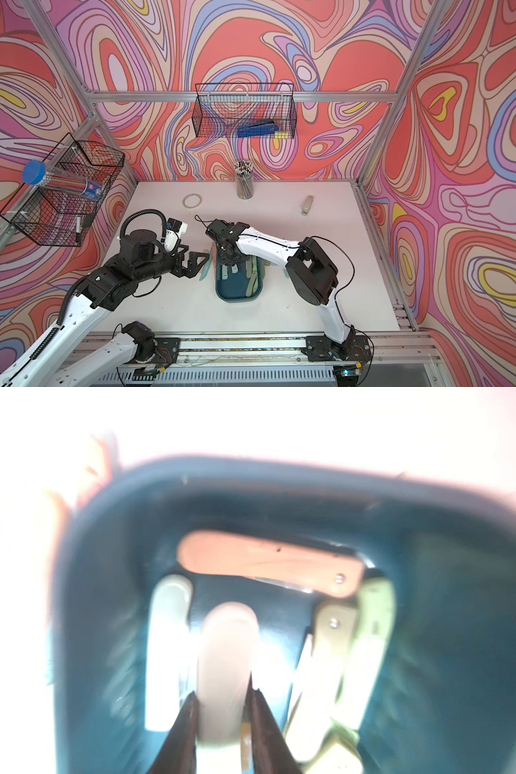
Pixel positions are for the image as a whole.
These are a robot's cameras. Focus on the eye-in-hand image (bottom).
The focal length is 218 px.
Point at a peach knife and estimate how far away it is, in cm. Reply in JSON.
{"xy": [270, 561], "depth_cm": 12.1}
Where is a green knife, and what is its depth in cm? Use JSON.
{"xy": [370, 655], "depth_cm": 12.3}
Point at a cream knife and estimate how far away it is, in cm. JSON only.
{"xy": [327, 671], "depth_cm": 13.1}
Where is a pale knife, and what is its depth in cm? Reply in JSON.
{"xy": [167, 648], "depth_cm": 13.9}
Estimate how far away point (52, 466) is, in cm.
13.0
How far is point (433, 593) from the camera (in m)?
0.10
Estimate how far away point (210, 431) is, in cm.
12.2
